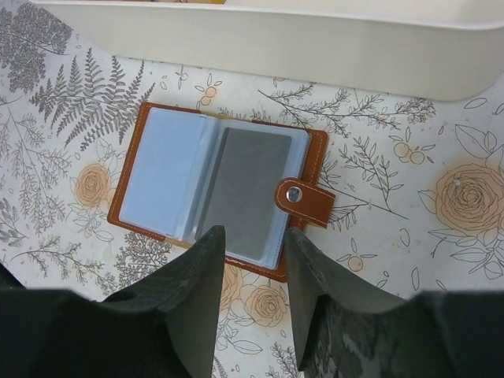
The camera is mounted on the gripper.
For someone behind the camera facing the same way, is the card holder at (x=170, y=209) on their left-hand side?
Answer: Yes
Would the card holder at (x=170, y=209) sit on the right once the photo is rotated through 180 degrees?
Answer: Yes
